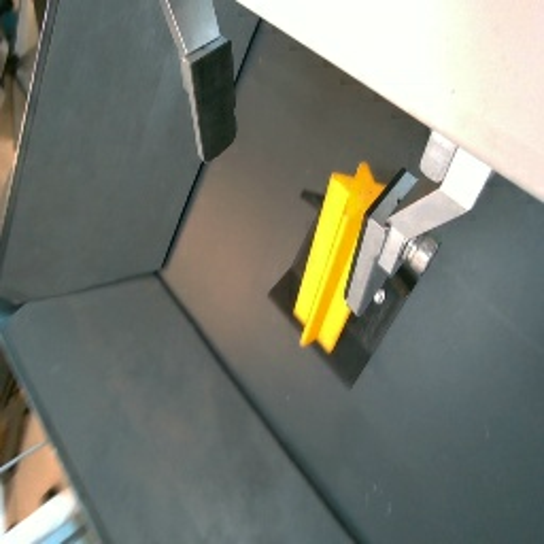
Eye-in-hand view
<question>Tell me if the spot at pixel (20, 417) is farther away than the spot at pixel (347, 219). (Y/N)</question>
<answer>Y</answer>
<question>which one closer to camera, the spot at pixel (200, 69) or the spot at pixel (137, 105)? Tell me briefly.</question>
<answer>Looks like the spot at pixel (200, 69).</answer>
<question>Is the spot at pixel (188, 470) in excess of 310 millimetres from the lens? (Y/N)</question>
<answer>Y</answer>
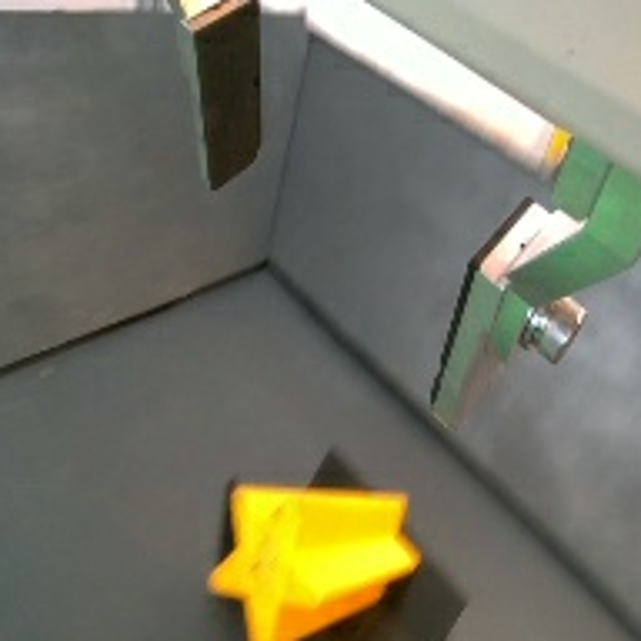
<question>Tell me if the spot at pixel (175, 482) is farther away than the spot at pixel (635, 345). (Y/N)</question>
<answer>N</answer>
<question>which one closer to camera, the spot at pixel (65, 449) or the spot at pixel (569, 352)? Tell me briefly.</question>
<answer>Looks like the spot at pixel (65, 449).</answer>
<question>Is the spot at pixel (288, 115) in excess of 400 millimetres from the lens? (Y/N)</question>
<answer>Y</answer>
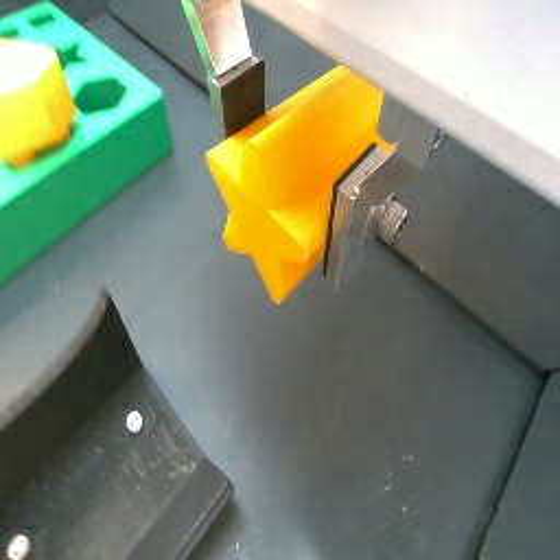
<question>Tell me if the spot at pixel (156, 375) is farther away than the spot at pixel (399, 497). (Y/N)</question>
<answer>Y</answer>
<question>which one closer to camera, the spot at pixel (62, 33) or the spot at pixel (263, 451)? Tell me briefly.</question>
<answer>Looks like the spot at pixel (263, 451).</answer>
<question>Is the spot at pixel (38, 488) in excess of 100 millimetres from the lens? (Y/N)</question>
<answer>Y</answer>
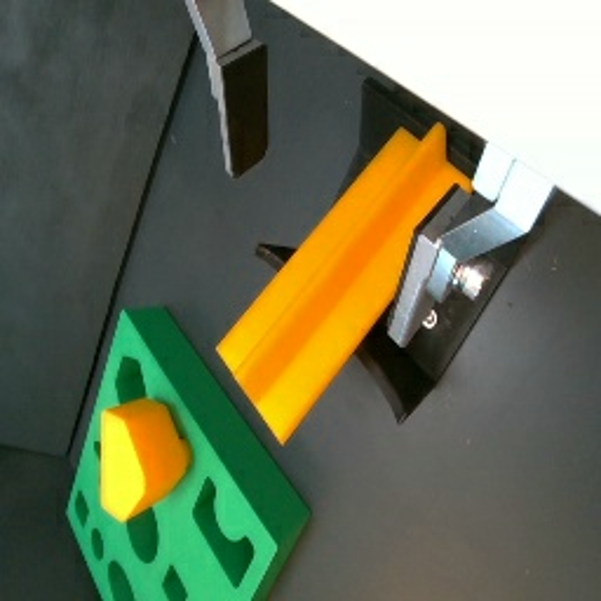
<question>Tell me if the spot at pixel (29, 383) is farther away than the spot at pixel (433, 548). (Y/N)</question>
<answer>Y</answer>
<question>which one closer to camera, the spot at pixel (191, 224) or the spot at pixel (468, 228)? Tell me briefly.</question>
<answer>Looks like the spot at pixel (468, 228).</answer>
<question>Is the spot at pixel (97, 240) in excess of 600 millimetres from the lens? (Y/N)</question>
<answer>N</answer>
